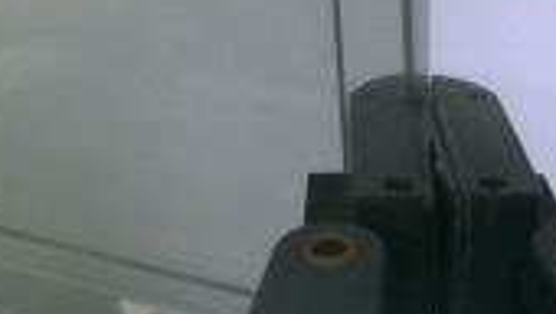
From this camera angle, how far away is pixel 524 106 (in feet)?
0.71

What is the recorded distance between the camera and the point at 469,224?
7.6 cm

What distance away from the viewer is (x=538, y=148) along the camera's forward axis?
0.676 feet

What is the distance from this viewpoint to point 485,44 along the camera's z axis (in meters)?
0.24

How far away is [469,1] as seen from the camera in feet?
0.83
